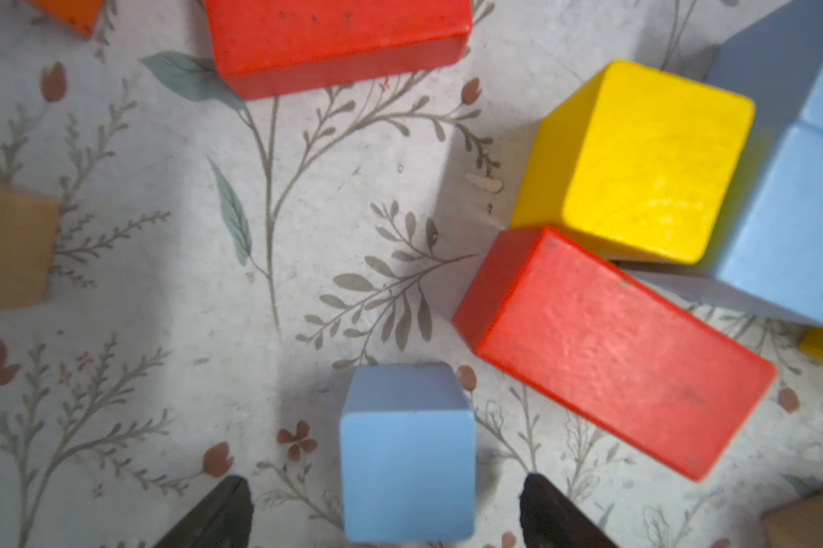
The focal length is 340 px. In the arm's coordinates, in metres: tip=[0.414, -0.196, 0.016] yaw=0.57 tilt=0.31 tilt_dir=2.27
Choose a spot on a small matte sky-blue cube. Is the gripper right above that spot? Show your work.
Small matte sky-blue cube: pixel (407, 461)
Where the gripper would land: (393, 491)
Error right in the picture: about 0.004 m
Error up in the picture: about 0.019 m
Picture right, in the arm's axes = (cos(yaw), sin(yaw)) = (cos(0.57), sin(0.57)) = (0.842, 0.540)
Picture up, in the arm's axes = (-sin(yaw), cos(yaw)) = (-0.540, 0.842)
Move = error right * picture right + error up * picture up = 0.004 * (0.842, 0.540) + 0.019 * (-0.540, 0.842) = (-0.007, 0.018) m
Goal = tip + move = (0.414, -0.196) + (-0.007, 0.018) = (0.407, -0.178) m
Distance to move = sqrt((-0.007)^2 + 0.018^2) = 0.019 m
Lined up (within 0.02 m)? 0.019 < 0.02, so yes
